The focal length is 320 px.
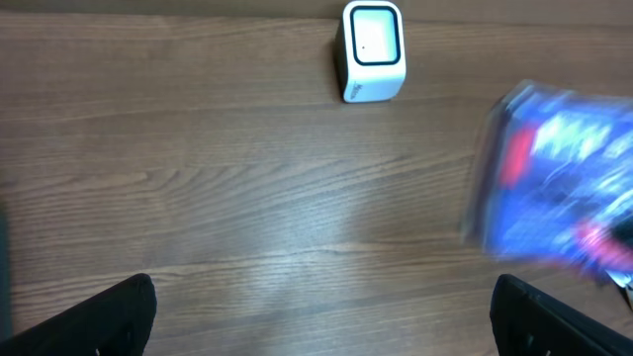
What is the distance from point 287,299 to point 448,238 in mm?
244

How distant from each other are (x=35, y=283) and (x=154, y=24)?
0.380m

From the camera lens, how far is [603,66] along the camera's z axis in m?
0.635

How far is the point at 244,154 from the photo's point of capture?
0.447 metres

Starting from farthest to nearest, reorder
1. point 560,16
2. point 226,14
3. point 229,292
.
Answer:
1. point 560,16
2. point 226,14
3. point 229,292

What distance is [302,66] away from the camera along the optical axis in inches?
19.93

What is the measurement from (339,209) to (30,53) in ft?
1.557

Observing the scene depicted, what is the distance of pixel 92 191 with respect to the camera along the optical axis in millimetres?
397

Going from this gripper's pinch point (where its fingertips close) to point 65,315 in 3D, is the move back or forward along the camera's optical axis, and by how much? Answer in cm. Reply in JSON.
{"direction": "back", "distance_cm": 2.8}

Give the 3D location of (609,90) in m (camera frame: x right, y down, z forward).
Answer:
(0.566, -0.172, 0.618)

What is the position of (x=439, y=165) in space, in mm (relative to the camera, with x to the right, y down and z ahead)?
(188, -21, 497)

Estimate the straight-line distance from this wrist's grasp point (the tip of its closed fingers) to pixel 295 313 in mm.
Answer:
331

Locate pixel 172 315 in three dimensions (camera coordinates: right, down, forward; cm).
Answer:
(-17.0, 16.0, 37.2)

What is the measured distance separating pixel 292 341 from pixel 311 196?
18.4 centimetres

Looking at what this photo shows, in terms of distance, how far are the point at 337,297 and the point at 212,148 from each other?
25.9 centimetres

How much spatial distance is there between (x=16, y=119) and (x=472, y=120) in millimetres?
657

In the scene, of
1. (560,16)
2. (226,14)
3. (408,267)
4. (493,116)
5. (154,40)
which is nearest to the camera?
(408,267)

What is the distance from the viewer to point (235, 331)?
379mm

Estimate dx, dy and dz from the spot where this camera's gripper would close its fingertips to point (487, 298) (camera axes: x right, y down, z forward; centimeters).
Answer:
(4.8, -0.1, -0.7)

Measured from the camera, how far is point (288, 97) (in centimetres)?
48.6

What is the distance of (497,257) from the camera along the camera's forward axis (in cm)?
46.8

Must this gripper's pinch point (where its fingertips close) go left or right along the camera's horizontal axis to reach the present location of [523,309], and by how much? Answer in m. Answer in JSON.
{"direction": "right", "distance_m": 0.048}

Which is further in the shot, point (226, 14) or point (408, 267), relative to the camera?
point (226, 14)

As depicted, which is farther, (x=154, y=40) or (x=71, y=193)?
(x=154, y=40)

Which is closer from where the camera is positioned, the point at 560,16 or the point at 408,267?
the point at 408,267

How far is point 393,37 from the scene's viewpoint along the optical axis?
45.7 cm

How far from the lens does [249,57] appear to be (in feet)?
1.621
